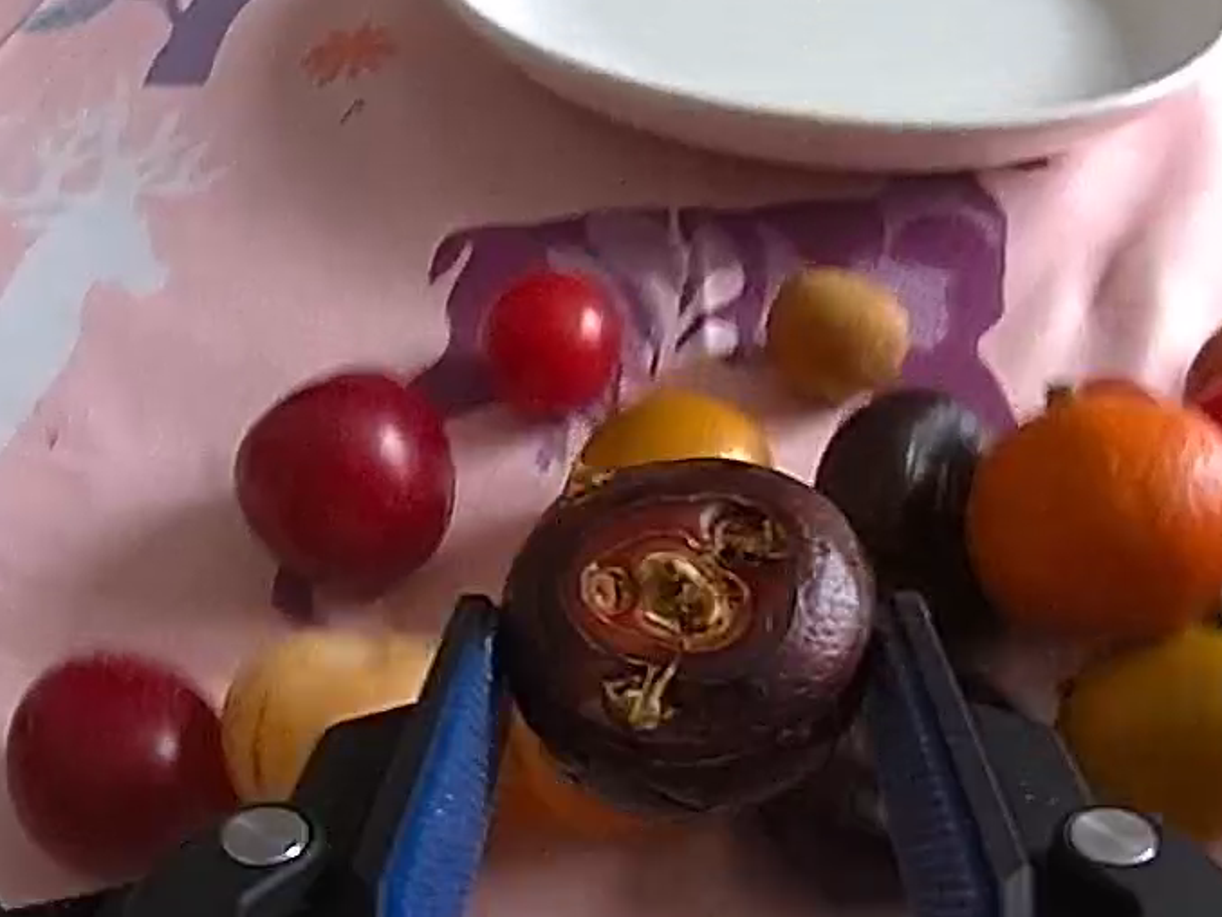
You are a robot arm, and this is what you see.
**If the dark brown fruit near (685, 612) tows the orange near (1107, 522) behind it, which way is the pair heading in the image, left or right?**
Left.

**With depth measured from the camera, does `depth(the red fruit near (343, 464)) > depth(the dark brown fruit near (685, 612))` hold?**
Yes.

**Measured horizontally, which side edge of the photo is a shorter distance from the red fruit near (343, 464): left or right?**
Left.

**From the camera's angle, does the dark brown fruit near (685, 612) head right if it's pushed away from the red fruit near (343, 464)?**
Yes.

